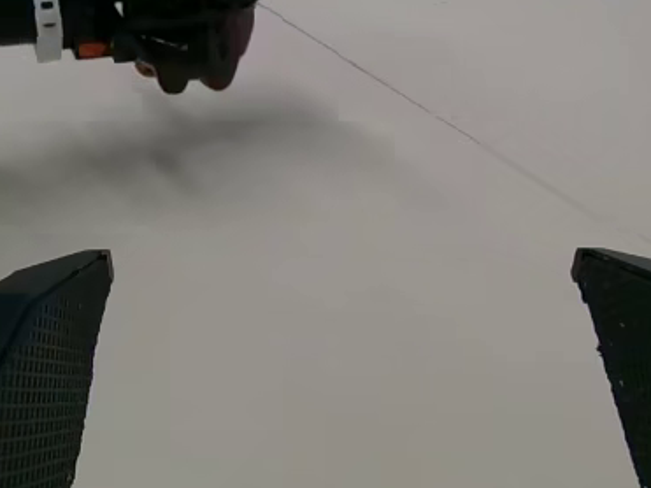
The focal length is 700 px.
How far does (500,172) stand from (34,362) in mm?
341

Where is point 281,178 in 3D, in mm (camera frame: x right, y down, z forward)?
(-25, -36, 379)

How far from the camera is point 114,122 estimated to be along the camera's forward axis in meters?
0.422

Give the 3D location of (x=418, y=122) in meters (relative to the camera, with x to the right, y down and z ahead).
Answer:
(0.056, -0.075, 0.427)

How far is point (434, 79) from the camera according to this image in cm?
47.2

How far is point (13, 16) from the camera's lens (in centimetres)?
28.9

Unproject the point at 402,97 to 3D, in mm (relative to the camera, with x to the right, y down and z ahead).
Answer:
(50, -95, 452)

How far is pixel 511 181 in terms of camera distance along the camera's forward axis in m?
0.376

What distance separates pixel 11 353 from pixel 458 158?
34.9 cm

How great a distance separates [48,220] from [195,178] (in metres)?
0.081

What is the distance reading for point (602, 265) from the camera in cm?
9.9

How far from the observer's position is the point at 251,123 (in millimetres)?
424

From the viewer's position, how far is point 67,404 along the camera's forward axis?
83 millimetres

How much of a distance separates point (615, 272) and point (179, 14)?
0.269 meters

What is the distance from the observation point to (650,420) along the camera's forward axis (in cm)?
8.8

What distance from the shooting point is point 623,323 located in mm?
94
